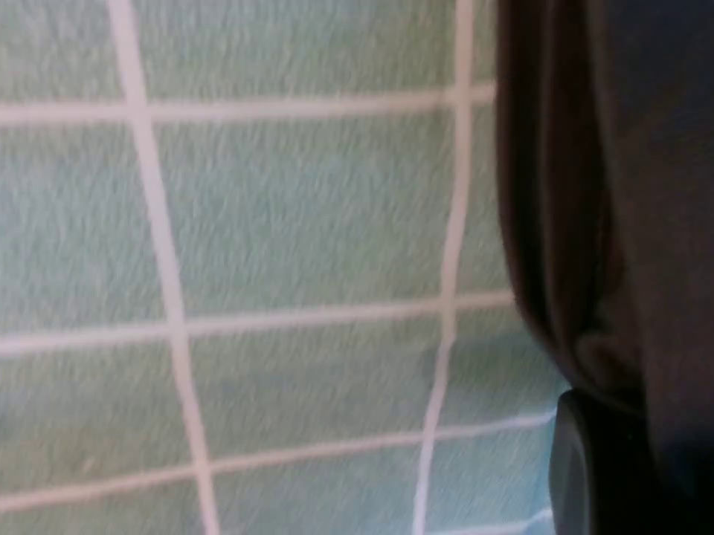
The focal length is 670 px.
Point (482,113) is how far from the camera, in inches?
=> 4.1 inches
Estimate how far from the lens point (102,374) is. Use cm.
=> 11.5 centimetres
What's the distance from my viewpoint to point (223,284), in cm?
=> 11.0 centimetres
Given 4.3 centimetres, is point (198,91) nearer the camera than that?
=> no
